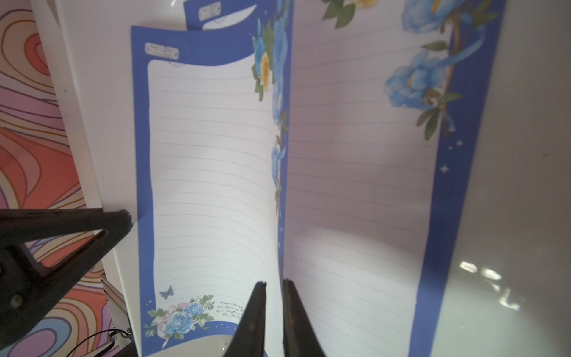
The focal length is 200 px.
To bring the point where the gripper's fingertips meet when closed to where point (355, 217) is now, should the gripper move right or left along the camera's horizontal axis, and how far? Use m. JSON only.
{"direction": "right", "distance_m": 0.045}

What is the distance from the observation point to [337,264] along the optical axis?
0.127m

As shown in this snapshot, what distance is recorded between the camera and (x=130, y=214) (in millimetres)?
152

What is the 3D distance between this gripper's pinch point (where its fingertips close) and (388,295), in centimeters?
6.6

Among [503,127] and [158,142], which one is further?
[158,142]

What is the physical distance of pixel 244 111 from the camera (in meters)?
0.137

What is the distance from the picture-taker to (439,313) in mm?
99

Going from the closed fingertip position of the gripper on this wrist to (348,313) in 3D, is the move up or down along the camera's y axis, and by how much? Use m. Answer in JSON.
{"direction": "down", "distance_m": 0.031}

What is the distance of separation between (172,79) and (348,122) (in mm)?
125

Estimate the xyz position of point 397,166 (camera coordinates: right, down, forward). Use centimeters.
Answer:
(5.9, -0.6, 9.7)

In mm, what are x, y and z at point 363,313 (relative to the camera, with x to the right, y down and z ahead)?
(54, 78, 123)

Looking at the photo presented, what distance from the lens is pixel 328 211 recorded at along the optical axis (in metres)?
0.123

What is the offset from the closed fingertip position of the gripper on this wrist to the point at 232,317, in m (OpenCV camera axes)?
(-0.043, 0.075, 0.098)

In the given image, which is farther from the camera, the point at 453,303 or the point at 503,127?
the point at 453,303

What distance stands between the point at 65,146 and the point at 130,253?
1.854 feet

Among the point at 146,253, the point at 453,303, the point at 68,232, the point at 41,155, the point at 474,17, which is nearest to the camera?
the point at 474,17

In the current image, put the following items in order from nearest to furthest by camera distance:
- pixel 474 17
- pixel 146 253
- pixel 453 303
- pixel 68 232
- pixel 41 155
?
pixel 474 17 → pixel 453 303 → pixel 68 232 → pixel 146 253 → pixel 41 155

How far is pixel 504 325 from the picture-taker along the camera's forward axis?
85mm

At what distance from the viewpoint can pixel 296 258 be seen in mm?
145

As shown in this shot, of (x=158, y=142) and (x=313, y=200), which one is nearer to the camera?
(x=313, y=200)

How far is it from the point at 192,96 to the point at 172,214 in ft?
0.292

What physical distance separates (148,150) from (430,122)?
17.6 centimetres

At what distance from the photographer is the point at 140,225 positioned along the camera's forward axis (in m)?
0.158

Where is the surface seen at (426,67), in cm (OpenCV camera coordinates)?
(6.3, -4.3, 8.3)

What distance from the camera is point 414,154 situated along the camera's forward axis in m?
0.092
